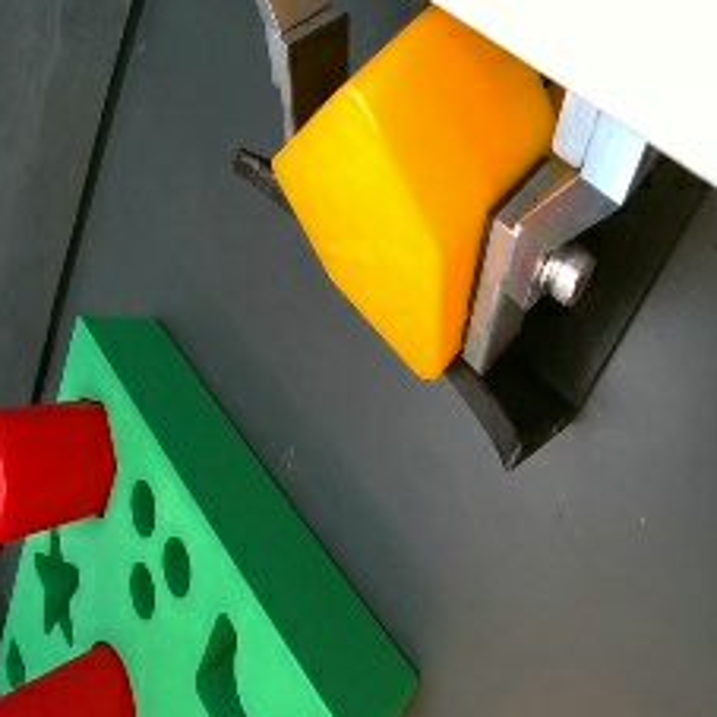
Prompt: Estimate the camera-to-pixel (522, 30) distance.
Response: ~7.5cm

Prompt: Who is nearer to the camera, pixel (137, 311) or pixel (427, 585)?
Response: pixel (427, 585)

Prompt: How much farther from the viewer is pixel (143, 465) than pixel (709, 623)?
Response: ~8.9cm

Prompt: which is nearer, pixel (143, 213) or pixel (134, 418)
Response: pixel (134, 418)

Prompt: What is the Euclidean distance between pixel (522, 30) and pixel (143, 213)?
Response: ~30.6cm

